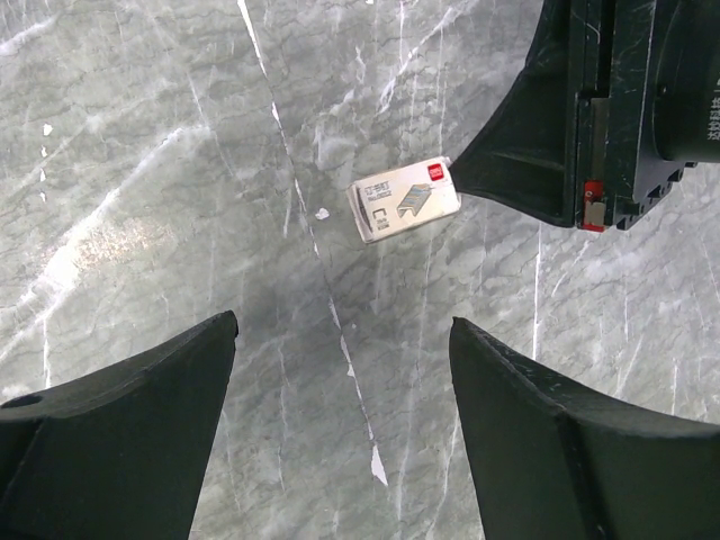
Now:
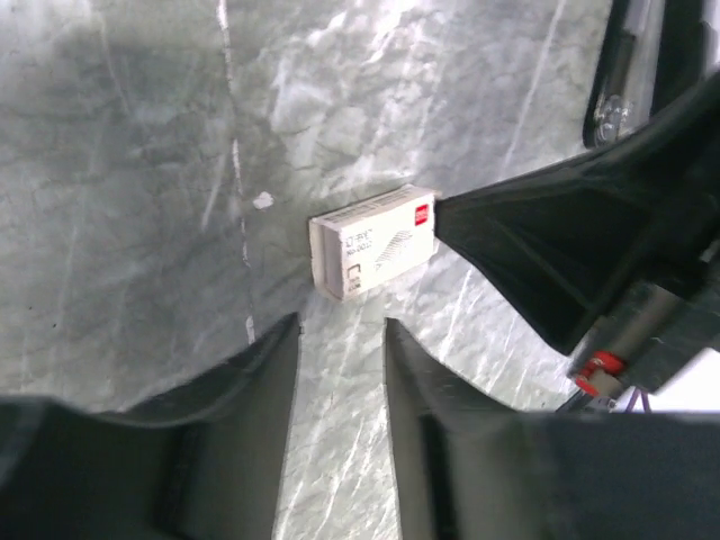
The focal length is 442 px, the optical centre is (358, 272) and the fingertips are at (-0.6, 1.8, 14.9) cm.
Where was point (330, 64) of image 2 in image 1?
[350, 121]
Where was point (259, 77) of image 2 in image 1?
[304, 140]
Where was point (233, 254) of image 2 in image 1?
[308, 251]
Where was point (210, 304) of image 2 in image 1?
[298, 285]
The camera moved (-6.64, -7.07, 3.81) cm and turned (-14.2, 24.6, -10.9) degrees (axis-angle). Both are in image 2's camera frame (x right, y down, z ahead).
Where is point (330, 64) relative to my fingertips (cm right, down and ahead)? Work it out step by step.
Same point in image 1: (350, 121)
Lens distortion: small
With the camera's turn undone = (350, 121) rotated by (14.2, -24.6, 10.9) degrees = (181, -60)
Shift in x = 181 - 330 = -149 px
Pixels from centre = 181 - 358 = -177 px
Depth = (focal length × move right - pixels from centre × move ahead) / shift = (442 × (-6.64) - (-177) × 3.81) / (-149) = (-2934.88 - (-674.37)) / (-149) = -2260.51 / (-149) = 15.2 cm
Right of the camera = (x - centre x) × depth / focal length = (330 - 358) × 15.2 / 442 = -1.0 cm
Down from the camera = (y - centre y) × depth / focal length = (64 - 272) × 15.2 / 442 = -7.2 cm
From the fingertips = (right, down, depth) - fingertips = (-1.0, -7.2, 15.2) - (-0.6, 1.8, 14.9) = (-0.4, -9.0, 0.3) cm
If I closed now, would that point be between the fingertips? no
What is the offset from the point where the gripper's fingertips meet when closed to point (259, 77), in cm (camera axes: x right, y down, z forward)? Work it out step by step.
Same point in image 1: (304, 140)
Lens distortion: small
With the camera's turn undone = (304, 140) rotated by (14.2, -24.6, 10.9) degrees = (113, -60)
Shift in x = 113 - 259 = -146 px
Pixels from centre = 113 - 358 = -245 px
Depth = (focal length × move right - pixels from centre × move ahead) / shift = (442 × (-6.64) - (-245) × 3.81) / (-146) = (-2934.88 - (-933.45)) / (-146) = -2001.43 / (-146) = 13.7 cm
Right of the camera = (x - centre x) × depth / focal length = (259 - 358) × 13.7 / 442 = -3.1 cm
Down from the camera = (y - centre y) × depth / focal length = (77 - 272) × 13.7 / 442 = -6.0 cm
From the fingertips = (right, down, depth) - fingertips = (-3.1, -6.0, 13.7) - (-0.6, 1.8, 14.9) = (-2.5, -7.8, -1.2) cm
If I closed now, would that point be between the fingertips? no
